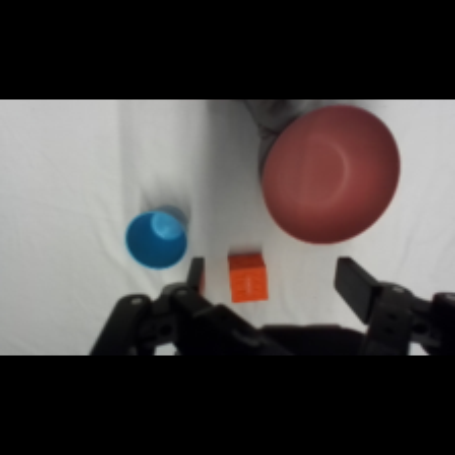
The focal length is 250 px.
<question>Suppose a gust pushed the cup rightward in the camera's view. Would that bring it nearer to the cube @ (246,277) side to side?</question>
<answer>yes</answer>
<question>Wiping the photo from its right edge toward its left edge, which gets reached sooner, the cube @ (246,277) or the cup?</question>
<answer>the cube</answer>
<question>To put the bowl @ (330,173) at the image centre by turning the camera, should the camera turn right or left?</question>
<answer>right</answer>
